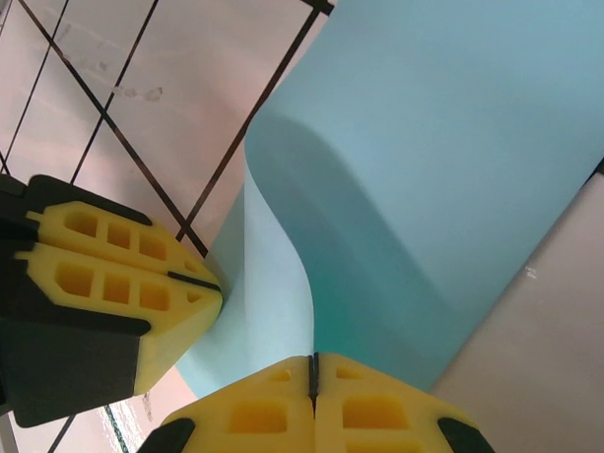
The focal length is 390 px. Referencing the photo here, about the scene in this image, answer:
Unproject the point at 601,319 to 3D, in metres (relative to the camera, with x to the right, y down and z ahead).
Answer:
(0.066, 0.020, 0.083)

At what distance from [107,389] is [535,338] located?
12.1 cm

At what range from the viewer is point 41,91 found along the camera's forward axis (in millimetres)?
268

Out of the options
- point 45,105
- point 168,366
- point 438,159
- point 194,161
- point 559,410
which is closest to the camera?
point 559,410

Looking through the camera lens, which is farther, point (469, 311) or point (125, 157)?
point (125, 157)

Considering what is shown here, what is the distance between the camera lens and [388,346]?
0.359 feet

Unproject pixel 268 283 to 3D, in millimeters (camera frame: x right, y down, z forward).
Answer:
(-11, 19, 132)

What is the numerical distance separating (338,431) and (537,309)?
0.197 ft

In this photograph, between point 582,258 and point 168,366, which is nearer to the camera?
point 582,258

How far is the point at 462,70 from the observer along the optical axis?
0.106 metres

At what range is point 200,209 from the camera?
0.162 m

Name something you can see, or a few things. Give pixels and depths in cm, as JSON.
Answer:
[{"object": "paper", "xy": [444, 161], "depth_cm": 10.6}]

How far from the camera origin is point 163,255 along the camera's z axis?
14.1 centimetres

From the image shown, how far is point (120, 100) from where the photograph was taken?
0.680 ft

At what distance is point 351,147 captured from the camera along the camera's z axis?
0.123m

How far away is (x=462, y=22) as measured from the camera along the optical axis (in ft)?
0.349

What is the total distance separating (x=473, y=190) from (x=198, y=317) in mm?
94
